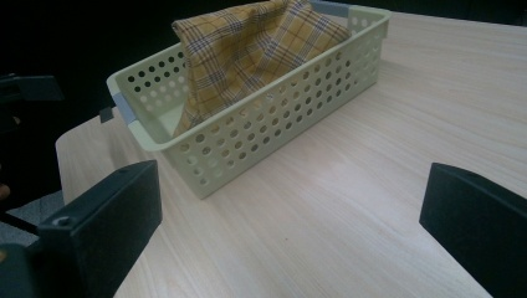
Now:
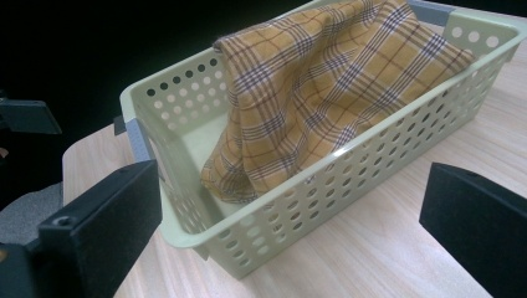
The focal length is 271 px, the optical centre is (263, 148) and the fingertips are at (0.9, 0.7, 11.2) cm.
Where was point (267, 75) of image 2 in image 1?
[208, 43]
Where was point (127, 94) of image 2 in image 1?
[112, 79]
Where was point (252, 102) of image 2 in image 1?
[199, 60]
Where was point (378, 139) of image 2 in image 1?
[291, 87]
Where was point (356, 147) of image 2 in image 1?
[271, 87]
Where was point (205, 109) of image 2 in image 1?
[176, 94]
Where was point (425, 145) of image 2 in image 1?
[338, 101]
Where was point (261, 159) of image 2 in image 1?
[210, 104]
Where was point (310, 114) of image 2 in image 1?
[247, 78]
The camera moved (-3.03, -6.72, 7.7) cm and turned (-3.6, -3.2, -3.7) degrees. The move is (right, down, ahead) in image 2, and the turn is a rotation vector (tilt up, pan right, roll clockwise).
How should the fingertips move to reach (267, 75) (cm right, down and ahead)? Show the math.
In image 1: (208, 43)
Lens distortion: small
With the camera's turn undone = (208, 43) rotated by (3.6, 3.2, 3.7) degrees = (230, 21)
Parallax in y = 21 − 75 = -54 px
Pixels from centre = 21 − 148 = -127 px
Depth = (focal length × move down − pixels from centre × move ahead) / parallax = (271 × (-6.72) − (-127) × 7.7) / (-54) = (-1821.12 − (-977.9)) / (-54) = -843.22 / (-54) = 15.6 cm
Right of the camera = (x − centre x) × depth / focal length = (267 − 263) × 15.6 / 271 = 0.2 cm
Down from the camera = (y − centre y) × depth / focal length = (75 − 148) × 15.6 / 271 = -4.2 cm
Offset = (right, down, depth) − fingertips = (0.2, -4.2, 15.6) − (0.9, 0.7, 11.2) = (-0.7, -4.9, 4.4) cm
Between the fingers? no
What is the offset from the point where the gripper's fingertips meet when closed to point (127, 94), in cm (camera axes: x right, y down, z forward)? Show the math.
In image 1: (112, 79)
Lens distortion: small
With the camera's turn undone = (112, 79) rotated by (3.6, 3.2, 3.7) degrees = (134, 54)
Parallax in y = 54 − 94 = -40 px
Pixels from centre = 54 − 148 = -94 px
Depth = (focal length × move down − pixels from centre × move ahead) / parallax = (271 × (-6.72) − (-94) × 7.7) / (-40) = (-1821.12 − (-723.8)) / (-40) = -1097.32 / (-40) = 27.4 cm
Right of the camera = (x − centre x) × depth / focal length = (127 − 263) × 27.4 / 271 = -13.8 cm
Down from the camera = (y − centre y) × depth / focal length = (94 − 148) × 27.4 / 271 = -5.5 cm
Offset = (right, down, depth) − fingertips = (-13.8, -5.5, 27.4) − (0.9, 0.7, 11.2) = (-14.7, -6.2, 16.2) cm
Between the fingers? no
